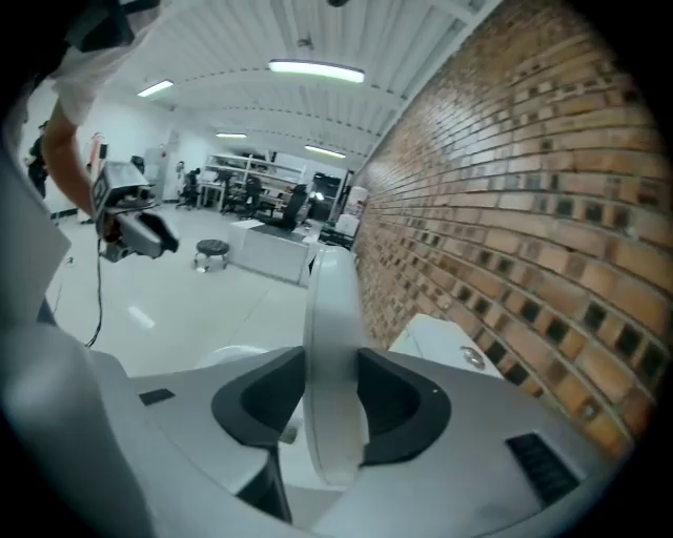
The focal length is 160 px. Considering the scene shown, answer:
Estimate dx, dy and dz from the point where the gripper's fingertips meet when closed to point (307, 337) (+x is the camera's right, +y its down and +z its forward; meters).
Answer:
(-0.010, 0.000, 0.003)

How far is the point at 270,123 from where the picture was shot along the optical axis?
3441 mm

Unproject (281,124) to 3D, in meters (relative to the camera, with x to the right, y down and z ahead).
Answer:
(-1.387, -3.962, 3.464)

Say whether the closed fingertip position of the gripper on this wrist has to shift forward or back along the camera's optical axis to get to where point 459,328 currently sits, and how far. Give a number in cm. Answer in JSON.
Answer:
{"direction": "forward", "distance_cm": 25.7}

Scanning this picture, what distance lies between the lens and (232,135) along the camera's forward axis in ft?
12.39

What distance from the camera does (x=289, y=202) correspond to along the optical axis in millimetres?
2547

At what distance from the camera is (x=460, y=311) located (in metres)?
0.40

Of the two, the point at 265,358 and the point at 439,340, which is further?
the point at 439,340

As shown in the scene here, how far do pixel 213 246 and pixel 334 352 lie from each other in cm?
173.6

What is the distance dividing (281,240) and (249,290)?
0.59 m

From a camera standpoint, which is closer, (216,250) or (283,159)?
(216,250)

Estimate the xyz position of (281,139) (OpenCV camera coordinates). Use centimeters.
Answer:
(-161.7, -413.7, 425.1)

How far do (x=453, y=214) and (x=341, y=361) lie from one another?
27.24 inches

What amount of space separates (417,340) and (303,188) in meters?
2.78

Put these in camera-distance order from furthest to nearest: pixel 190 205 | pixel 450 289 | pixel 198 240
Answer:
pixel 190 205, pixel 198 240, pixel 450 289

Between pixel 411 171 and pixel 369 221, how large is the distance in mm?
863

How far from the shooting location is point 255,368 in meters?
0.07

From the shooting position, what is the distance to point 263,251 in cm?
160.7

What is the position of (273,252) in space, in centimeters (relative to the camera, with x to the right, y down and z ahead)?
(-60.0, -13.4, 161.4)

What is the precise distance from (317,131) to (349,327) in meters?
5.10

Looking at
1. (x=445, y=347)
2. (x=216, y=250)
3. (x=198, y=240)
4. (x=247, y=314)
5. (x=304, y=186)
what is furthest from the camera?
(x=304, y=186)

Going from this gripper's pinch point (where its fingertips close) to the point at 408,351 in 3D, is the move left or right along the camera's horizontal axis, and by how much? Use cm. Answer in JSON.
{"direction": "right", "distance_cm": 19.1}

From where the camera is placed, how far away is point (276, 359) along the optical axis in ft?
0.27

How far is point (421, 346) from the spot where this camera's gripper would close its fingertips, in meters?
0.30

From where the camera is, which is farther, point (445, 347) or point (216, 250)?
point (216, 250)

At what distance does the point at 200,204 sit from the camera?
153.17 inches

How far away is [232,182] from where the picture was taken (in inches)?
161.71
